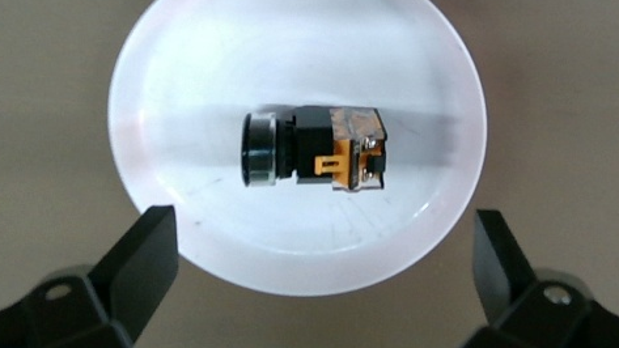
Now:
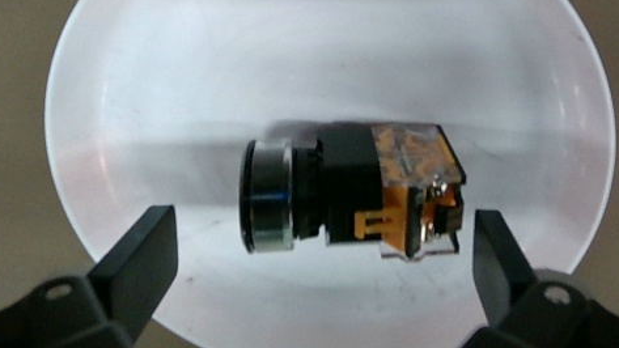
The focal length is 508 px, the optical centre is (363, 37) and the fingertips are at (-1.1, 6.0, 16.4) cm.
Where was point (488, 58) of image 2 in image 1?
[408, 63]
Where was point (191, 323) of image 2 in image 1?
[198, 253]
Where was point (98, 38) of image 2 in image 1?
[148, 45]
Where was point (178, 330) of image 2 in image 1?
[190, 257]
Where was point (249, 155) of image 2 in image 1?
[247, 122]
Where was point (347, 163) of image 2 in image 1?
[311, 126]
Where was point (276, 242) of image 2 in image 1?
[264, 179]
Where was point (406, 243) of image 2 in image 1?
[348, 180]
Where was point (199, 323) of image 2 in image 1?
[204, 253]
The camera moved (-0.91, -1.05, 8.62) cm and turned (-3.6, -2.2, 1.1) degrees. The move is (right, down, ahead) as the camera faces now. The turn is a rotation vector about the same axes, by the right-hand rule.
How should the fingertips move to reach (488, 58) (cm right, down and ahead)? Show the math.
In image 1: (408, 63)
Lens distortion: small
Without the rotation = (408, 63) rotated by (3.6, 2.2, -1.1) degrees = (428, 30)
Parallax in x = 428 - 488 = -60 px
Pixels from centre = 428 - 363 = 65 px
Depth = (focal length · move right - pixels from centre · move ahead) / parallax = (508 · (-0.91) - 65 · 8.62) / (-60) = (-462.28 - 560.3) / (-60) = -1022.58 / (-60) = 17.0 cm
Right of the camera = (x - centre x) · depth / focal length = (488 - 363) · 17.0 / 508 = 4.2 cm
Down from the camera = (y - centre y) · depth / focal length = (58 - 37) · 17.0 / 508 = 0.7 cm
From the fingertips = (right, down, depth) - fingertips = (4.2, 0.7, 17.0) - (-1.1, 6.0, 16.4) = (5.3, -5.3, 0.6) cm
Is that point where the fingertips would close? no
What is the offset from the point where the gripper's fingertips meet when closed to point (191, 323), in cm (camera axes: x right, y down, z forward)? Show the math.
In image 1: (198, 253)
Lens distortion: small
Without the rotation = (198, 253) rotated by (3.6, 2.2, -1.1) degrees = (227, 217)
Parallax in y = 217 - 323 = -106 px
Pixels from centre = 217 - 37 = 180 px
Depth = (focal length · move down - pixels from centre · move ahead) / parallax = (508 · (-1.05) - 180 · 8.62) / (-106) = (-533.4 - 1551.6) / (-106) = -2085 / (-106) = 19.7 cm
Right of the camera ≈ -6.7 cm
Down from the camera ≈ 11.3 cm
From the fingertips = (right, down, depth) - fingertips = (-6.7, 11.3, 19.7) - (-1.1, 6.0, 16.4) = (-5.6, 5.3, 3.3) cm
Is that point where the fingertips would close? no
